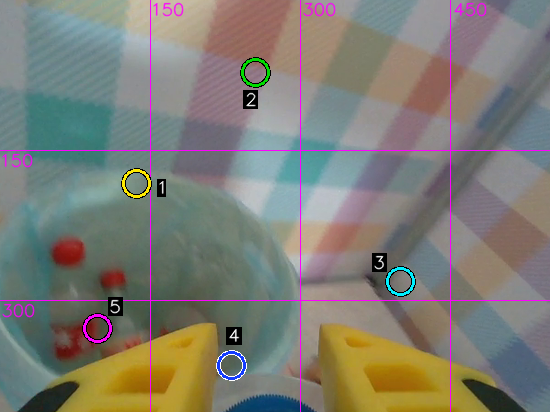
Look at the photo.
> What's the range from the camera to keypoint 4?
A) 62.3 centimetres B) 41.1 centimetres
B) 41.1 centimetres
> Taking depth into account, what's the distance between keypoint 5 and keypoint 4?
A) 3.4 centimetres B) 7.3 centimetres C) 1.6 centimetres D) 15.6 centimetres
D) 15.6 centimetres
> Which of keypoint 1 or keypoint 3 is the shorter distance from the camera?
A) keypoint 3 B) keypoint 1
B) keypoint 1
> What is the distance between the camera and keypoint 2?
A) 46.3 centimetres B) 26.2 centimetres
A) 46.3 centimetres
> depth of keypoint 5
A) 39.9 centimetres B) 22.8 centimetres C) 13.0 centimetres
A) 39.9 centimetres
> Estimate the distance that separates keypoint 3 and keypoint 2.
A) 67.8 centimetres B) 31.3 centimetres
A) 67.8 centimetres
